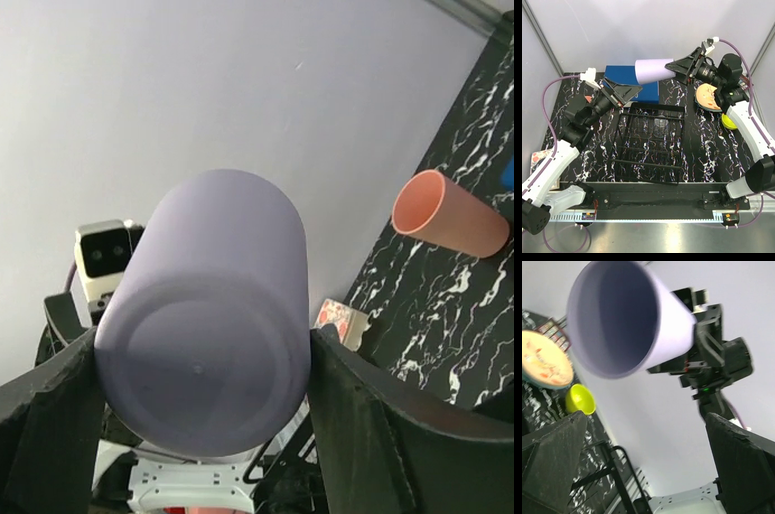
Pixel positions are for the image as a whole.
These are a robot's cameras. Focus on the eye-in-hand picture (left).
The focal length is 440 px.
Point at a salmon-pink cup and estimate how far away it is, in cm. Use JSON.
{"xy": [449, 213], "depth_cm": 52.2}
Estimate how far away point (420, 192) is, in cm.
58.7
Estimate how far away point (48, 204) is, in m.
0.761
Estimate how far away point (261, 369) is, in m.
0.116
